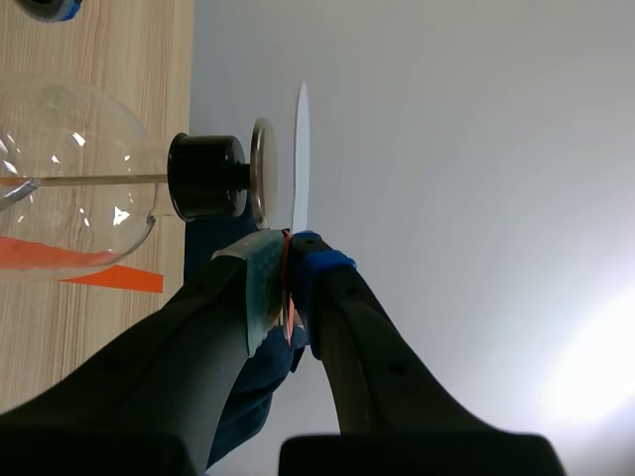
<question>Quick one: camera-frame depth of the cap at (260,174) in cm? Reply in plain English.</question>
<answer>The depth is 15.7 cm.</answer>
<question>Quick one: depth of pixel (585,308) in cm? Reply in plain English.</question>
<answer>The depth is 124.3 cm.</answer>
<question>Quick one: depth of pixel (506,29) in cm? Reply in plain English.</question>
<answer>The depth is 84.8 cm.</answer>
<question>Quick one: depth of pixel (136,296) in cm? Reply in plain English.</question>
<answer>The depth is 36.4 cm.</answer>
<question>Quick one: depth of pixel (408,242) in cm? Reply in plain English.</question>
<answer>The depth is 110.7 cm.</answer>
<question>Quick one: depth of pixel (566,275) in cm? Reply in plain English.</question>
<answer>The depth is 116.8 cm.</answer>
